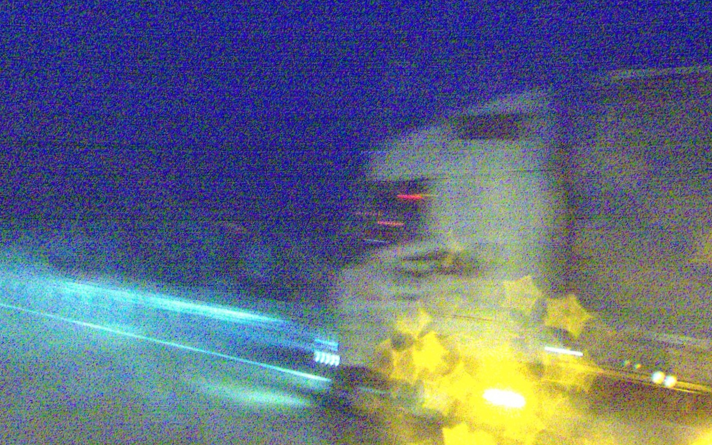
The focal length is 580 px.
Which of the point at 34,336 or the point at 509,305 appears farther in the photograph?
the point at 34,336

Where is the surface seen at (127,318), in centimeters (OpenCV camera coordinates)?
(-707, 282, 1724)

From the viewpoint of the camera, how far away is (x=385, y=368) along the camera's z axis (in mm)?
6714

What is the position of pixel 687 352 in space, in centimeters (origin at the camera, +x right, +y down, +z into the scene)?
(302, 116, 546)

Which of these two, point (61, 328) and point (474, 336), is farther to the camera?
point (61, 328)

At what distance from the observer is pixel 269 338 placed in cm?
1469

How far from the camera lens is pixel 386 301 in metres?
6.84

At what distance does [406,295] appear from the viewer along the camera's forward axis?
678 centimetres

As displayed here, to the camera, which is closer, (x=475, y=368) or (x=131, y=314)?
(x=475, y=368)

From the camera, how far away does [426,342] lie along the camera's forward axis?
6.58 meters

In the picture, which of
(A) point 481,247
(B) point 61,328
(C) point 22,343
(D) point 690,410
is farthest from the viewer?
(B) point 61,328

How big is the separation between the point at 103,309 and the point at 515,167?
15.5m

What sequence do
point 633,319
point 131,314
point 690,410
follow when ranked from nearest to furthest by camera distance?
point 690,410 → point 633,319 → point 131,314

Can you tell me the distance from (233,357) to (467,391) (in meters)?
6.09

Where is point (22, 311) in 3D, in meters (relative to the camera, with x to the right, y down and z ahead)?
(-8.64, 2.19, 14.23)

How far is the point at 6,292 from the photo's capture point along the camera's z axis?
1993cm

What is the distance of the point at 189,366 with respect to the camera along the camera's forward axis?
9597mm

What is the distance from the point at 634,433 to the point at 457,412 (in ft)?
5.52

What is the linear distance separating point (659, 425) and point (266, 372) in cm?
656

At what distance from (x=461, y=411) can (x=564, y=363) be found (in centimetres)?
118

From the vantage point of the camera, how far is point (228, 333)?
15.5 metres

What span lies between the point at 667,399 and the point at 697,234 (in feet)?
4.90

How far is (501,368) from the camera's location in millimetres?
6180
